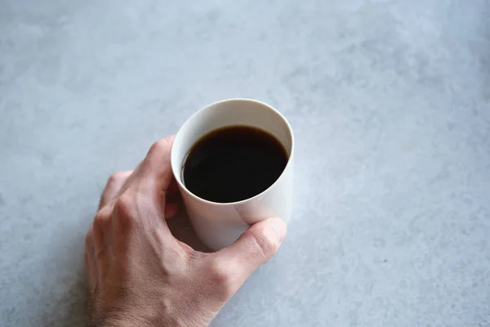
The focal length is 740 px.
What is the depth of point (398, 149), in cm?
56.0
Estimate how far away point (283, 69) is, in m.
0.62
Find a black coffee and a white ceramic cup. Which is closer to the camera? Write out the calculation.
Black coffee: at (233, 163), depth ≈ 50.2 cm
White ceramic cup: at (246, 210), depth ≈ 45.2 cm
Depths: 45.2 < 50.2
Closer to the camera: white ceramic cup
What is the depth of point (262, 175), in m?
0.49
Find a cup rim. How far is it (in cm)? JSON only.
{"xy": [247, 199], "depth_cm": 44.4}
